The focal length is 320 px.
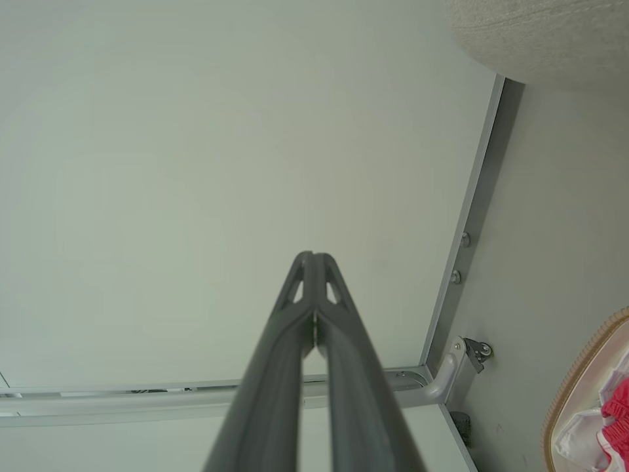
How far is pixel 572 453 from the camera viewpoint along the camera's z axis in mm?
394

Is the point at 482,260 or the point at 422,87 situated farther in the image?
the point at 482,260

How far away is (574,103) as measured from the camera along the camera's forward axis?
0.52 m

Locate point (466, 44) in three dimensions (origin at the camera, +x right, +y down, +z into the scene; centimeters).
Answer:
(14.5, -18.3, 30.4)

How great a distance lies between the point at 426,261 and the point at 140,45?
0.72 m

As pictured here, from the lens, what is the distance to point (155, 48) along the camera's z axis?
20.38 inches

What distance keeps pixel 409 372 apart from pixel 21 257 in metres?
1.01

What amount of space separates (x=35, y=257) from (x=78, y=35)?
1.489ft

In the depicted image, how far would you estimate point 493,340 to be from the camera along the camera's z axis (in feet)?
2.43

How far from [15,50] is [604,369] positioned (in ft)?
3.11

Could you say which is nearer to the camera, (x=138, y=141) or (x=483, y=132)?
(x=138, y=141)

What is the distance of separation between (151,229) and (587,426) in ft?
2.51

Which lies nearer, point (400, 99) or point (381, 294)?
point (400, 99)

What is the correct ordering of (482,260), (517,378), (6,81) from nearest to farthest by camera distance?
(6,81) < (517,378) < (482,260)

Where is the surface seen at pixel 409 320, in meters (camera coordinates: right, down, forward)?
(0.253, 0.226, 0.863)

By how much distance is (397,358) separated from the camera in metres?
0.93

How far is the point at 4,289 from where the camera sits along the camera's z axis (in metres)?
0.67

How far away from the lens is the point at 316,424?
0.76 metres

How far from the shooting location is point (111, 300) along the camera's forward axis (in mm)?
722

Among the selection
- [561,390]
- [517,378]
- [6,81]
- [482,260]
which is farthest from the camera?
[482,260]

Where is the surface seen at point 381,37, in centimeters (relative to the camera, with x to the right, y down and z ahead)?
(11.5, -34.1, 54.9)

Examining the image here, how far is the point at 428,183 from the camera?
26.95 inches

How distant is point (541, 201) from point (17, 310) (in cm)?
114.0
